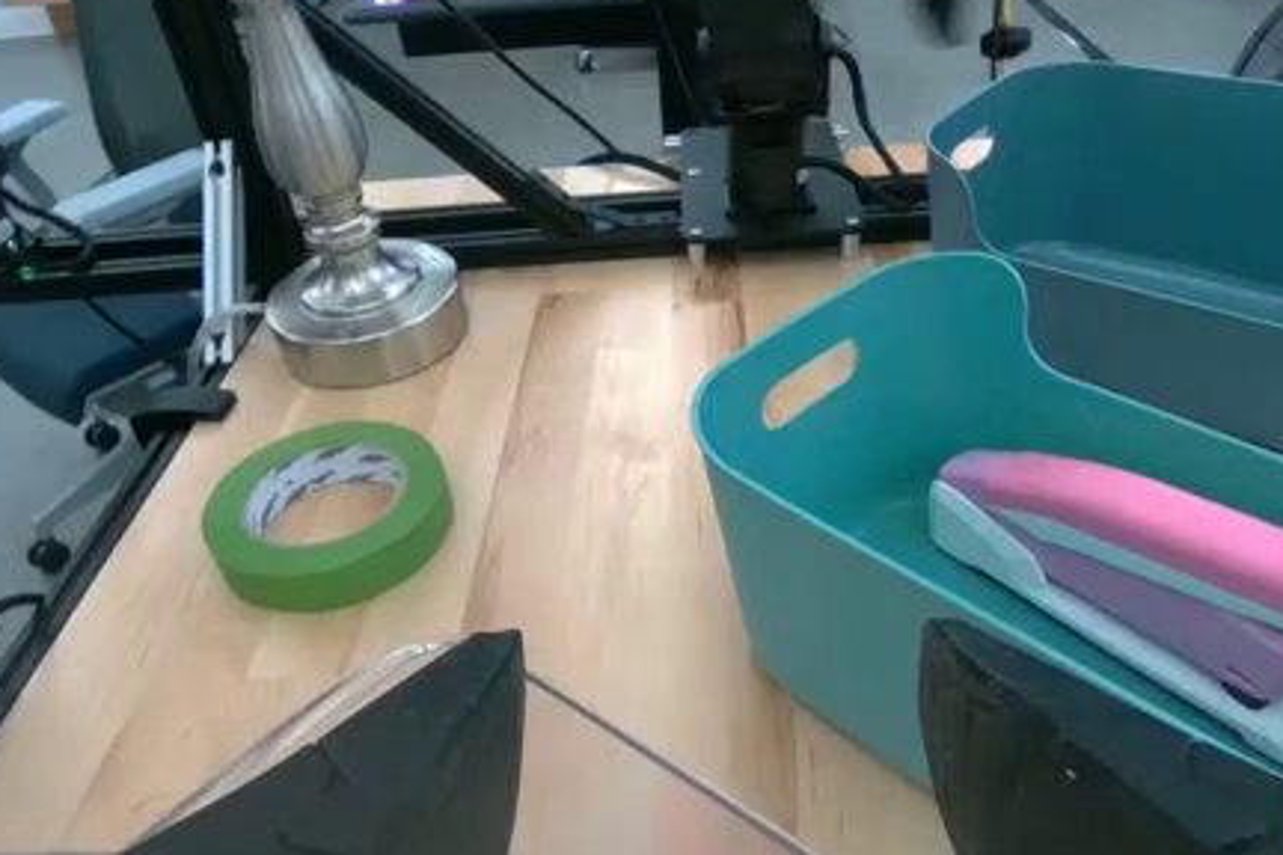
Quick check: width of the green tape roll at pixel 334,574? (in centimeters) It's about 11.3 cm across.
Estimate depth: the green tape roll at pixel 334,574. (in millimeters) The green tape roll at pixel 334,574 sits about 440 mm away.
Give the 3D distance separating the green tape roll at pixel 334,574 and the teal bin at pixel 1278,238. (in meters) Somewhere around 0.557 m.
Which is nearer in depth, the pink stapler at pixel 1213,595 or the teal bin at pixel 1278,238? I'd say the pink stapler.
